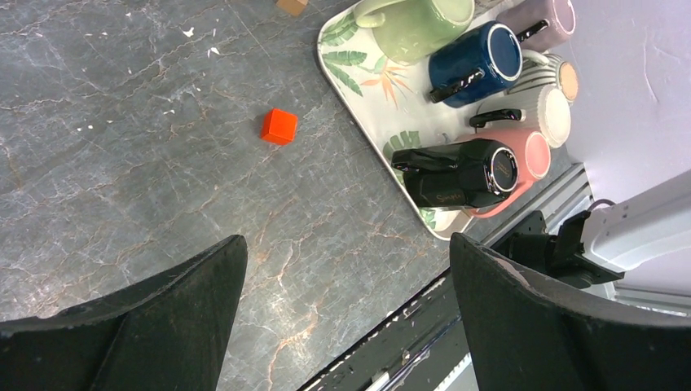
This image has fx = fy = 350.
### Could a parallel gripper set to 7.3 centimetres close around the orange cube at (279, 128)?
Yes.

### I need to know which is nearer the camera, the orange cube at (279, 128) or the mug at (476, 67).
The orange cube.

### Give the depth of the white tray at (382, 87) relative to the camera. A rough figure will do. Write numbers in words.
Forty-three centimetres.

